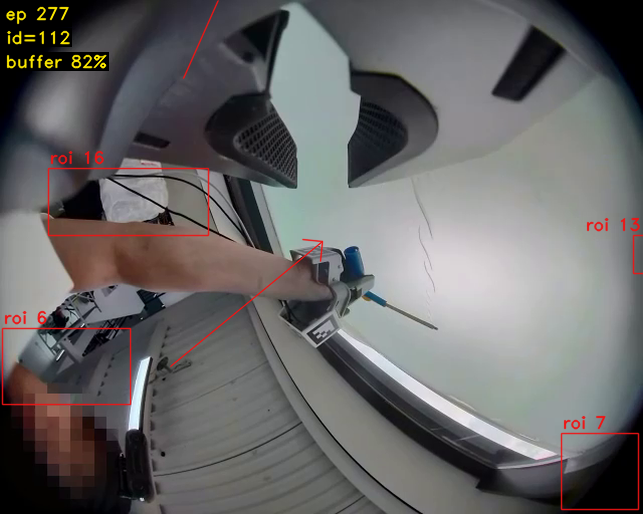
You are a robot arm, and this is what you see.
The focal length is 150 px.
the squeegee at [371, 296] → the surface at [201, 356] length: 2.4 meters
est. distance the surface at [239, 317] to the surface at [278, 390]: 1.4 meters
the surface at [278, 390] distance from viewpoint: 1.1 meters
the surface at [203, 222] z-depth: 1.4 meters
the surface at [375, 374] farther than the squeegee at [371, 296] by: 0.5 meters
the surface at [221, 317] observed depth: 2.1 meters
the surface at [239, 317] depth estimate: 2.1 meters
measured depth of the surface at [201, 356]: 1.5 meters
